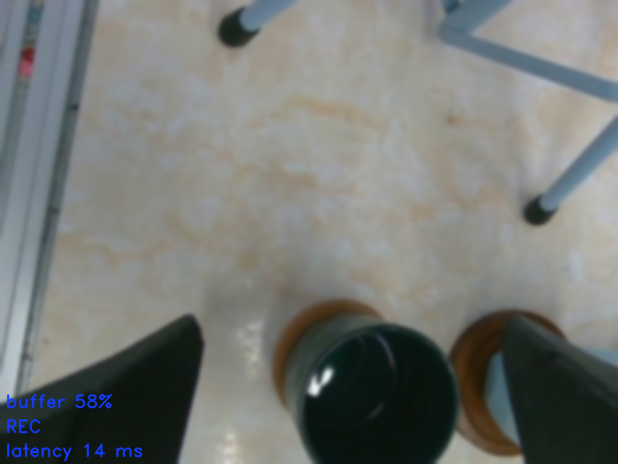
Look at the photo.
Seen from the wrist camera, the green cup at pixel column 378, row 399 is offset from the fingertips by 19 mm to the right.
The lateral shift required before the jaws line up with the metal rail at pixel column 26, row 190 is 195 mm to the left.
